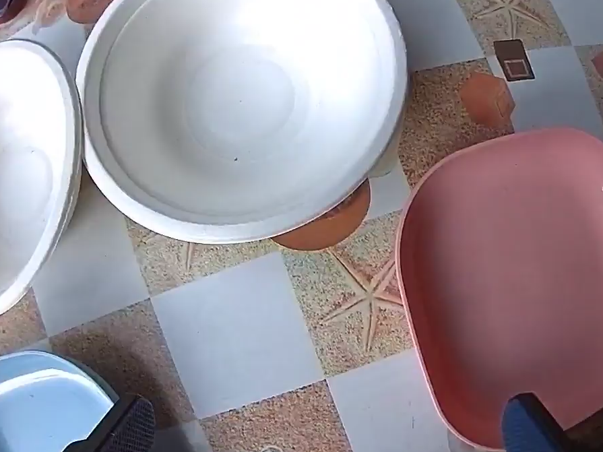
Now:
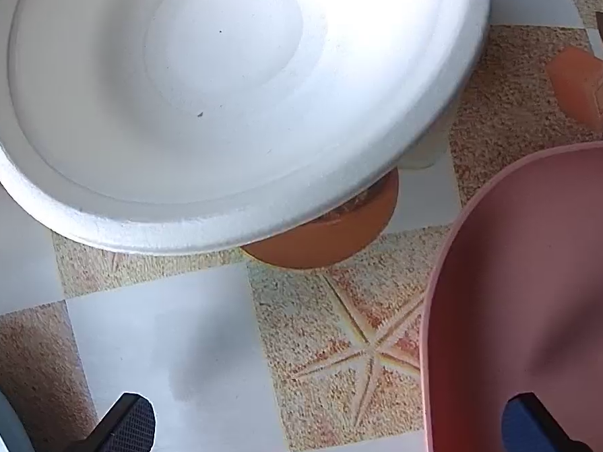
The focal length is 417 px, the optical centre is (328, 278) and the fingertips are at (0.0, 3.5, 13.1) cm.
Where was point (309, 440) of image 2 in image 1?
[337, 367]
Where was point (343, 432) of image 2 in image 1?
[360, 357]
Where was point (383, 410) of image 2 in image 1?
[383, 337]
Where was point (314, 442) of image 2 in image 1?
[341, 367]
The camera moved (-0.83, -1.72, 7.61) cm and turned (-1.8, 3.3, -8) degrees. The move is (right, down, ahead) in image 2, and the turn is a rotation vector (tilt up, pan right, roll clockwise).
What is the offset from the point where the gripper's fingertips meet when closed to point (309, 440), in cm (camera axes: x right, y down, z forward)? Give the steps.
Same point in image 1: (337, 367)
Lens distortion: too large to triangulate
Depth by eye ≈ 13.6 cm
Right of the camera ≈ -0.6 cm
Down from the camera ≈ 5.6 cm
Offset = (right, down, depth) − fingertips = (-0.6, 5.6, 13.6) − (0.0, 3.5, 13.1) = (-0.6, 2.1, 0.5) cm
Between the fingers? no
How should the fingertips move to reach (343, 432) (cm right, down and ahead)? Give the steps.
Same point in image 1: (360, 357)
Lens distortion: small
Without the rotation = (360, 357) rotated by (1.8, -3.3, 8) degrees = (326, 345)
Shift in y = 345 − 432 = -87 px
Pixels from centre = 345 − 278 = 67 px
Depth = (focal length × move down − pixels from centre × move ahead) / shift = (417 × (-1.72) − 67 × 7.61) / (-87) = (-717.24 − 509.87) / (-87) = -1227.11 / (-87) = 14.1 cm
Right of the camera ≈ 0.6 cm
Down from the camera ≈ 5.5 cm
Offset = (right, down, depth) − fingertips = (0.6, 5.5, 14.1) − (0.0, 3.5, 13.1) = (0.6, 2.0, 1.0) cm
Between the fingers? no
